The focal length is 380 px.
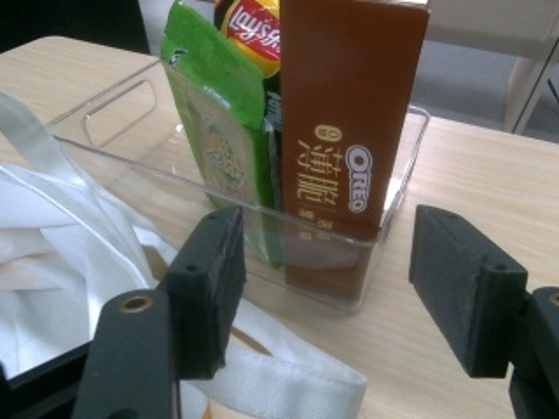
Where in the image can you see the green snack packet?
(215, 131)

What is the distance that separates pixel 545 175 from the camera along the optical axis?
353 millimetres

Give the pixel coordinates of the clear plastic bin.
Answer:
(400, 175)

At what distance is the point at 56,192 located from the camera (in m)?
0.189

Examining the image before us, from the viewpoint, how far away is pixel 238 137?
0.201 m

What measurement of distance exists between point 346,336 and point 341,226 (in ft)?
0.280

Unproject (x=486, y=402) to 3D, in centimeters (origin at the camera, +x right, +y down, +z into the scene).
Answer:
(12.0, 11.1, 21.3)

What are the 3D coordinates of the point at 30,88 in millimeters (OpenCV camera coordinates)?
(-313, -153, 489)

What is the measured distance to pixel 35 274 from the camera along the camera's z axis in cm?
25.9

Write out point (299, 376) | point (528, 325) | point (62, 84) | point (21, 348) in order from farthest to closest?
1. point (62, 84)
2. point (21, 348)
3. point (299, 376)
4. point (528, 325)

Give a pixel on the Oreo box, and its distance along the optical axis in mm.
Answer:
[345,114], 157 mm

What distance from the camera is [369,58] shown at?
0.454ft

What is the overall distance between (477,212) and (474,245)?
27.8 centimetres

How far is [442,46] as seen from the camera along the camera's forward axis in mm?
2084

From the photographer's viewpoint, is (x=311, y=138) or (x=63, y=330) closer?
(x=311, y=138)

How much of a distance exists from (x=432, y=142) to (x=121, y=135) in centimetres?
33.0

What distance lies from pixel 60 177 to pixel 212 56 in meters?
0.152

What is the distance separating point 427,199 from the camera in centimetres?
33.2

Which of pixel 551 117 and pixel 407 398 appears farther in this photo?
pixel 551 117

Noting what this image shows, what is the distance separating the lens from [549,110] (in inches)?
61.68
